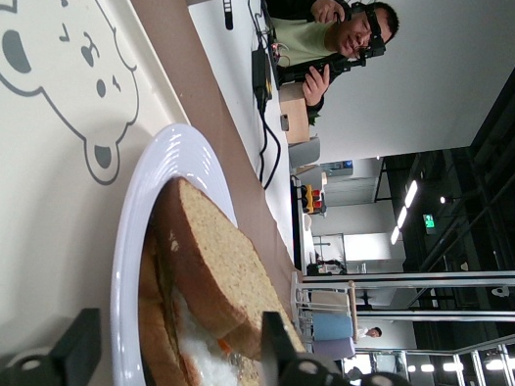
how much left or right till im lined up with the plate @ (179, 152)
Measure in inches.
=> left by 0.2
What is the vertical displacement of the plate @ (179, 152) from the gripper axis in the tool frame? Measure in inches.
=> up by 3.3
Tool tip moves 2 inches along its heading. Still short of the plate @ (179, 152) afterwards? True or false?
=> True
